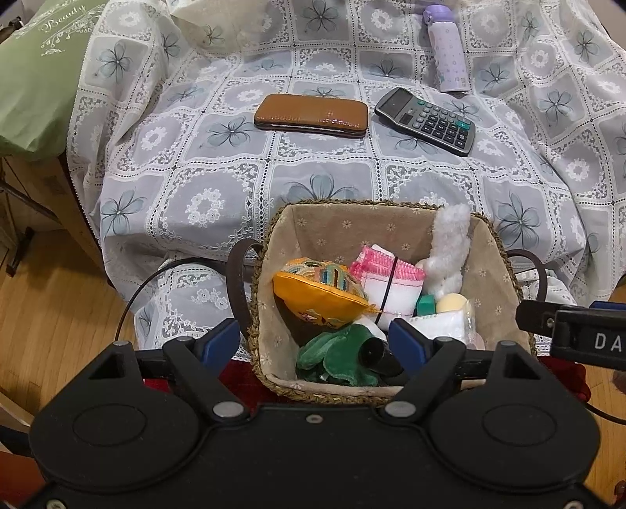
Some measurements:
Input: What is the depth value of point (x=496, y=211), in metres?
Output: around 0.29 metres
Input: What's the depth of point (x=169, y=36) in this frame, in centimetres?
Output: around 41 centimetres
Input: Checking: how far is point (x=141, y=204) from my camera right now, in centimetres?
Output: around 30 centimetres
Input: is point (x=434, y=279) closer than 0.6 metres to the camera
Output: yes
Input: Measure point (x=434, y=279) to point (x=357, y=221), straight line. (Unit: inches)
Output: around 4 inches
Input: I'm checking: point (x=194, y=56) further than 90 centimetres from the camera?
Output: no
